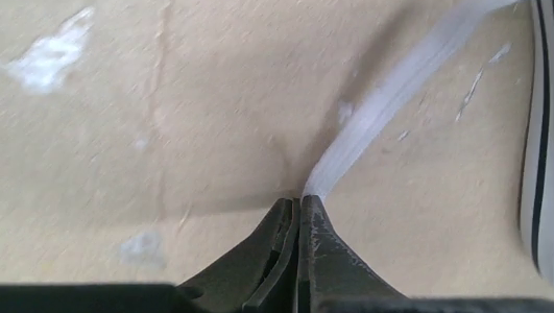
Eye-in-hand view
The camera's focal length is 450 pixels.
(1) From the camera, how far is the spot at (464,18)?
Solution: ~129 millimetres
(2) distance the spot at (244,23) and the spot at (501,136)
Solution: ~97 millimetres
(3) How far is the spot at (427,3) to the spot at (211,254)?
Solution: ~113 millimetres
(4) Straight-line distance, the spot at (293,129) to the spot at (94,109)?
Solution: ~60 millimetres
